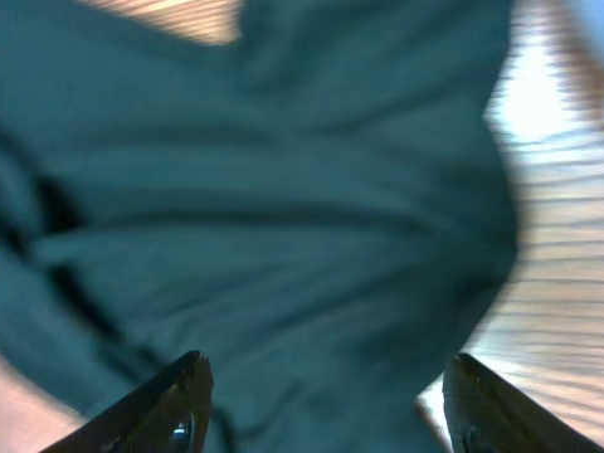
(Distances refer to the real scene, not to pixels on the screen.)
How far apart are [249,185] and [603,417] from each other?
0.751 feet

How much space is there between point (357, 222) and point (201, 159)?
110 millimetres

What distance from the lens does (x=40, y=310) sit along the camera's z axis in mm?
357

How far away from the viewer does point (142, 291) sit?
12.09 inches

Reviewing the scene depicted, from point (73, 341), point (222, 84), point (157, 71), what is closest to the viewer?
point (222, 84)

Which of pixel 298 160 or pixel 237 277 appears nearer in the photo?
pixel 298 160

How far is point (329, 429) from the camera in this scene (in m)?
0.256

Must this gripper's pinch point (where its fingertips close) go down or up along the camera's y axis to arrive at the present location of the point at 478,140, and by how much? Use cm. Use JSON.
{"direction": "up", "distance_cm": 7.8}

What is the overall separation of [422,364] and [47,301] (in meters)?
0.306

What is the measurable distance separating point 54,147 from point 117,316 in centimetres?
13.8

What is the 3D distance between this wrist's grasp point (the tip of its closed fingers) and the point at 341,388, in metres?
0.168

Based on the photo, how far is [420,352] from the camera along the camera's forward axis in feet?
0.749

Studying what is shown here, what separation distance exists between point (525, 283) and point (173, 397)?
18.7 cm

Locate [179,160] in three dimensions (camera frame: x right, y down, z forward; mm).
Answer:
(-81, -44, 276)

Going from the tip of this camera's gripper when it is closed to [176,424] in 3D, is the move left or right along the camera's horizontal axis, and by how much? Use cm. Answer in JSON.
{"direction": "left", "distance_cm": 2.9}

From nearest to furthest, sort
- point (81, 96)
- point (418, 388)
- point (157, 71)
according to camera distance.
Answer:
point (418, 388)
point (157, 71)
point (81, 96)

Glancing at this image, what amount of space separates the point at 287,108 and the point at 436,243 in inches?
4.49

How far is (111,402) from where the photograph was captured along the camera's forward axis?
33.9 centimetres

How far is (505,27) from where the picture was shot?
0.189 meters

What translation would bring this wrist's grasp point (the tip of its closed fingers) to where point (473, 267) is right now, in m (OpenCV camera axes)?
(0.086, -0.013, 0.116)

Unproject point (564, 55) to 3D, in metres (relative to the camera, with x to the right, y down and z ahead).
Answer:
(0.122, -0.079, 0.180)

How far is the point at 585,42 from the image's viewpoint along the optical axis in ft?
0.578

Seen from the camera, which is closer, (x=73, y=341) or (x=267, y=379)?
(x=267, y=379)

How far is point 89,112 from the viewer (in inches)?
12.01

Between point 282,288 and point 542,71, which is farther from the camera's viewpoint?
point 282,288

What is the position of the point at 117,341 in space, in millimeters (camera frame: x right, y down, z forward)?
(-143, 90, 327)

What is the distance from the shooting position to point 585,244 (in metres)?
0.188
